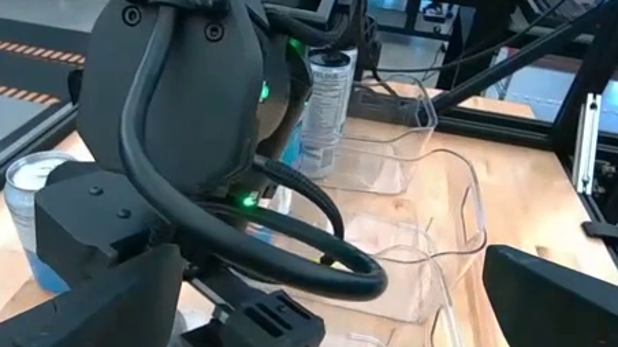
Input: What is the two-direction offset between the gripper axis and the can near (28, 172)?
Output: left by 22.9 cm / down by 5.3 cm
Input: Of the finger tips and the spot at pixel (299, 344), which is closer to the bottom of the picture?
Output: the spot at pixel (299, 344)
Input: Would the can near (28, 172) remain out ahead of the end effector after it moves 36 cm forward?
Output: no
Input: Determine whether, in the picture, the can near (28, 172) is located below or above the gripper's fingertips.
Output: above
